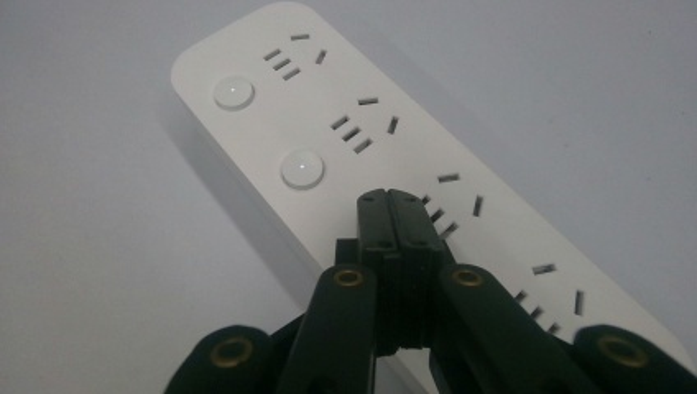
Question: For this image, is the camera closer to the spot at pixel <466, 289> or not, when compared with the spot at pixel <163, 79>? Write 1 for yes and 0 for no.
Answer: 1

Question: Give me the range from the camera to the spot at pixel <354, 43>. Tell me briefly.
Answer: 186 mm.

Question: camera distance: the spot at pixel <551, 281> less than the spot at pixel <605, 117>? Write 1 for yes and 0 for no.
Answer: 1

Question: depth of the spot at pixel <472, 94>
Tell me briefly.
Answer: The depth is 175 mm.

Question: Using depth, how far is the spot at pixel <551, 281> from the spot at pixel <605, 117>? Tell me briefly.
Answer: The distance is about 110 mm.

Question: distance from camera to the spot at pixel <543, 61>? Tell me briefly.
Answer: The camera is 184 mm from the spot at pixel <543, 61>.

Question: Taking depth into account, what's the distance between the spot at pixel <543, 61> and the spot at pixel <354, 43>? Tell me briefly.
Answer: Just about 99 mm.

